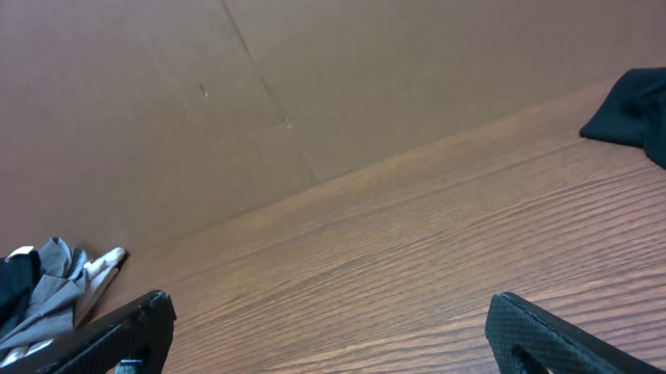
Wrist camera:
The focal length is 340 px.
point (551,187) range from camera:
37.4 cm
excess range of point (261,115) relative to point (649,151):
23.5 cm
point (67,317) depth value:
51.9 cm
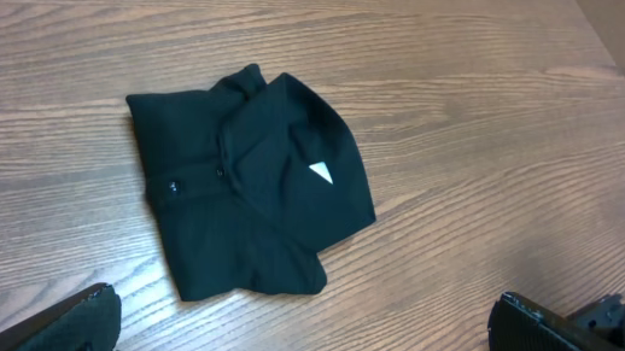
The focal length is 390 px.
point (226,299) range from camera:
36.0 cm
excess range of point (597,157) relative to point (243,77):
27.6 cm
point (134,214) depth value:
35.6 cm
